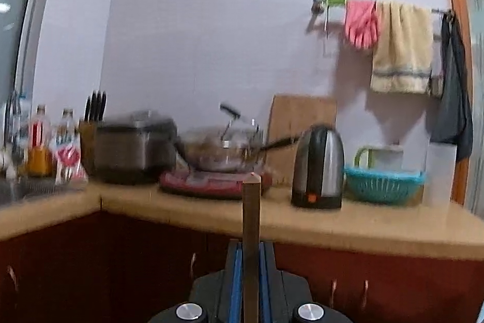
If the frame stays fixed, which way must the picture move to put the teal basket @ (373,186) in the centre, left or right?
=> Left.
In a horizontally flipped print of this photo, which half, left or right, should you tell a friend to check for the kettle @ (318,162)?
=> Left.
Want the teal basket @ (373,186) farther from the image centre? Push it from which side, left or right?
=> Left.
